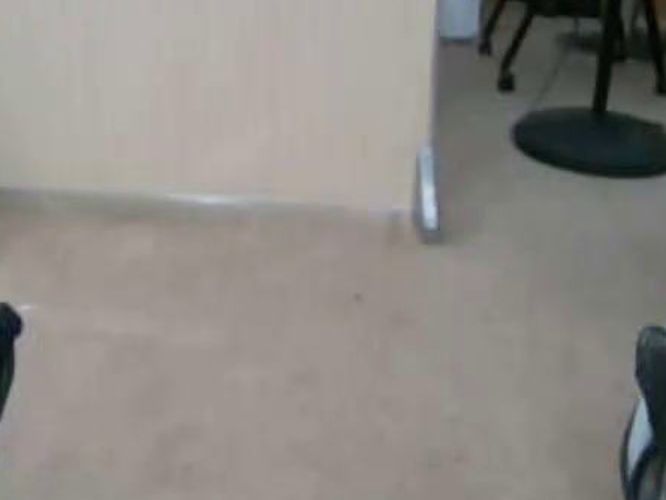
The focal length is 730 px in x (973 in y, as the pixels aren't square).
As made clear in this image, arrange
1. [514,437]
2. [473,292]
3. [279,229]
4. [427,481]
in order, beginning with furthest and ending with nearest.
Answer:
1. [279,229]
2. [473,292]
3. [514,437]
4. [427,481]

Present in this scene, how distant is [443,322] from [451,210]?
41.3cm

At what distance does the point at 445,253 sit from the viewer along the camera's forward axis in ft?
4.430

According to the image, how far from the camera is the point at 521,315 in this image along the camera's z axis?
1.183 metres

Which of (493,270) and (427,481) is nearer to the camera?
(427,481)

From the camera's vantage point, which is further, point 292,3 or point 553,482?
point 292,3

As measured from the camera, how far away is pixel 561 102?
2.257m

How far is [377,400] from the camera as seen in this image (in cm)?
96.4

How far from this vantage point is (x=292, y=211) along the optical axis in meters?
1.470

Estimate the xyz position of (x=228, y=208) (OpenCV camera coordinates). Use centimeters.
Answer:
(-21.2, -5.9, 147.1)

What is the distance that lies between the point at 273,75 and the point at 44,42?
450 millimetres

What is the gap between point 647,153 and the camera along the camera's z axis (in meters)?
1.816

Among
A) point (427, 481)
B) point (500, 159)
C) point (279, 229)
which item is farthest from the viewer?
point (500, 159)

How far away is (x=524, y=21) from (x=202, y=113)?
124.6 cm

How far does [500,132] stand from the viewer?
1.985m

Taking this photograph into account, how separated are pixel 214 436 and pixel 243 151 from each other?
675 mm

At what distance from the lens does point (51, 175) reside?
58.75 inches

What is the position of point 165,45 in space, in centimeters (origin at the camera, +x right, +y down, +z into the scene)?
(-32.5, -29.2, 142.8)

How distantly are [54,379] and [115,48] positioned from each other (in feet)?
2.067

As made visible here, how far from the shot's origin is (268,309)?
115.7 cm

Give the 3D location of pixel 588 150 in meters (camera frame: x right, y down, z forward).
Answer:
(0.594, -0.169, 1.795)

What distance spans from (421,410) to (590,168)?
38.64 inches
